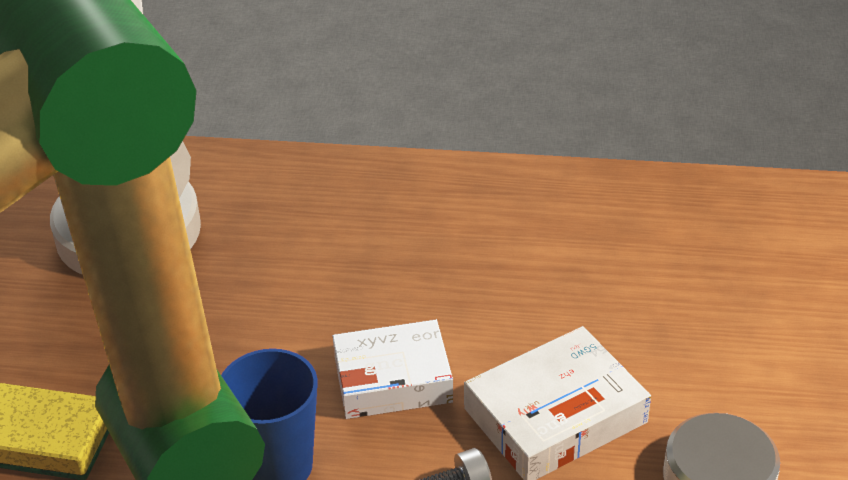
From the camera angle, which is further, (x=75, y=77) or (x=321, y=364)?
(x=321, y=364)

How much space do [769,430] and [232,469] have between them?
45.7 cm

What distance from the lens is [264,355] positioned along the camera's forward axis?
1034 millimetres

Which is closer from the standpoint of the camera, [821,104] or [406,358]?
[406,358]

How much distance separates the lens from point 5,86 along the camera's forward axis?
0.647m

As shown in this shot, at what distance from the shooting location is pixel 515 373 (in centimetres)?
109.2

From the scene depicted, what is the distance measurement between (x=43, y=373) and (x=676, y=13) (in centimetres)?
209.3

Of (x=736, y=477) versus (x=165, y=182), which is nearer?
(x=165, y=182)

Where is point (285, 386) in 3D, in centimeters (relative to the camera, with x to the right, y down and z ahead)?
(-10.8, 11.4, 105.0)

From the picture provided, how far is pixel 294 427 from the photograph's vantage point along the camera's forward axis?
3.263ft

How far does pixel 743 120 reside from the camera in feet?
8.721

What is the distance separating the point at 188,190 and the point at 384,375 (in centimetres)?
30.2

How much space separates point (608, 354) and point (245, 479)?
35.7cm

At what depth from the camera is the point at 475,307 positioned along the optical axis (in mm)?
1197

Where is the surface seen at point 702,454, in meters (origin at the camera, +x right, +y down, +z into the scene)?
(0.211, 0.162, 1.023)

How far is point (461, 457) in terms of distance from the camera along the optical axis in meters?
1.024

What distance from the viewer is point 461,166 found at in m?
1.346
